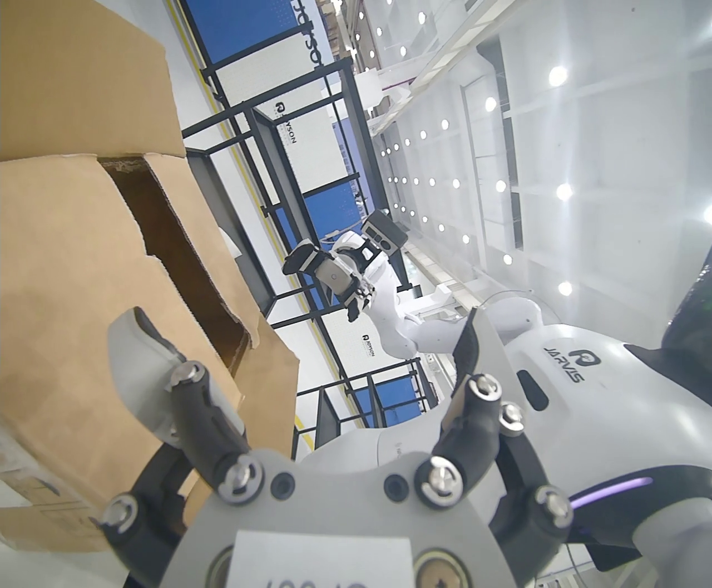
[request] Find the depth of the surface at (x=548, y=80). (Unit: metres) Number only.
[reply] 3.52
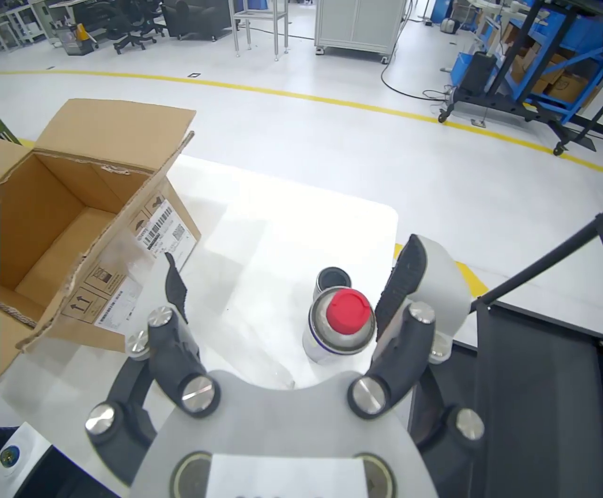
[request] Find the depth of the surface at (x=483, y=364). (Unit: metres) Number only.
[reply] 0.50
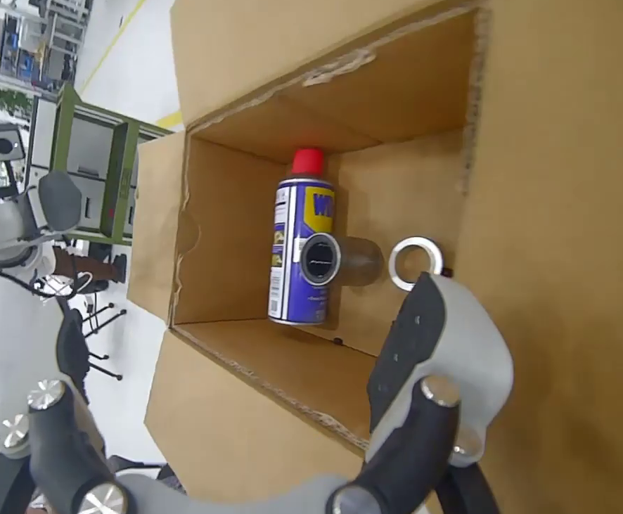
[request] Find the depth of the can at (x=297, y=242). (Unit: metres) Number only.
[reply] 0.36
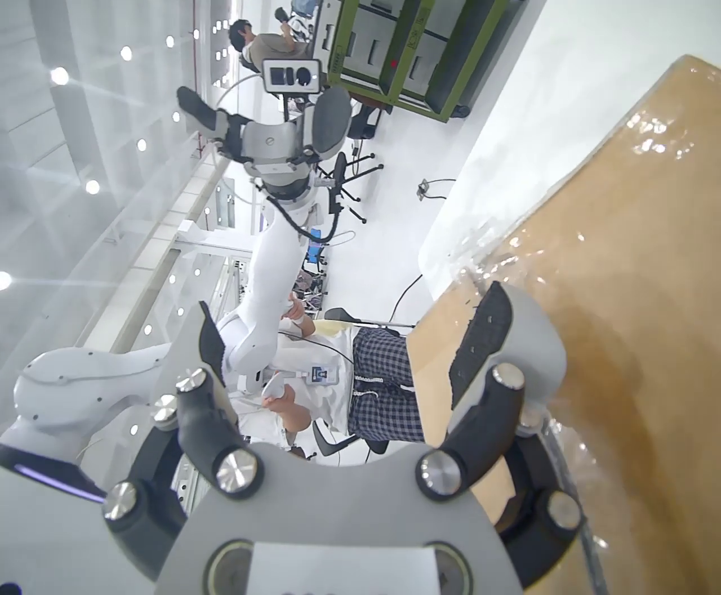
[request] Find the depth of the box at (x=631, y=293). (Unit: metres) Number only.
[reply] 0.09
